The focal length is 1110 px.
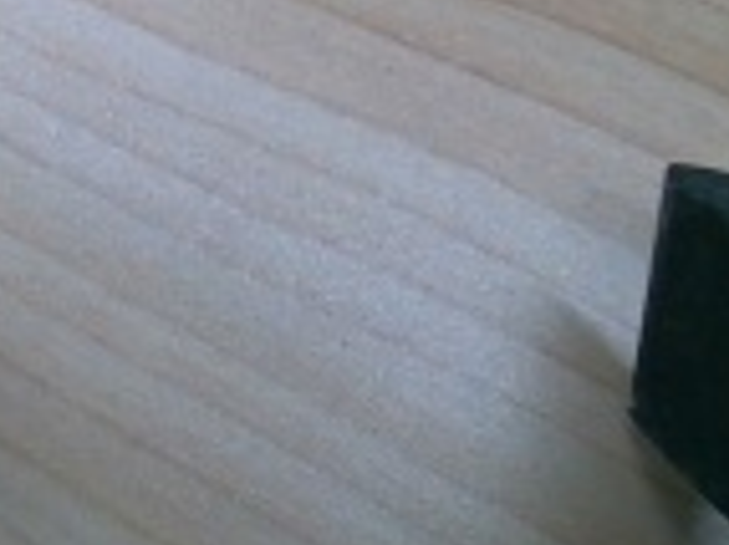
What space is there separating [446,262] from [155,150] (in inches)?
1.24

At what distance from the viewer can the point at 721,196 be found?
0.088 m

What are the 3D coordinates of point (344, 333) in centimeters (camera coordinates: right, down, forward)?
(-0.2, 0.6, 11.0)

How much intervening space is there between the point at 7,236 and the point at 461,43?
55mm

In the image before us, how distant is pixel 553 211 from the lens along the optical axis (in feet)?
0.393

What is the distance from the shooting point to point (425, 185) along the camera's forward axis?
0.388 ft

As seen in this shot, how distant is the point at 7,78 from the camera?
113 millimetres

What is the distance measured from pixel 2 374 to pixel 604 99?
0.231 ft

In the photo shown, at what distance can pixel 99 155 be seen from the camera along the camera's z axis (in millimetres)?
112

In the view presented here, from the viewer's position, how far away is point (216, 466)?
102 millimetres

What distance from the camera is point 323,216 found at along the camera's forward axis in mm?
114

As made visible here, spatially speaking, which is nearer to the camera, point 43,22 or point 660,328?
point 660,328

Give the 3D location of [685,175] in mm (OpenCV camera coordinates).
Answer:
(24, -8, 93)

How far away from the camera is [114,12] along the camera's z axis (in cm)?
11.9

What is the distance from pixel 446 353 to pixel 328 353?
1.1cm

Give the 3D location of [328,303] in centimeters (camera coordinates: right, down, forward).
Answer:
(-0.4, 0.3, 11.1)

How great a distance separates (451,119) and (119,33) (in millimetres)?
37

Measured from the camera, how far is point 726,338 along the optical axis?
0.087 metres

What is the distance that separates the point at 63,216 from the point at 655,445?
60 mm
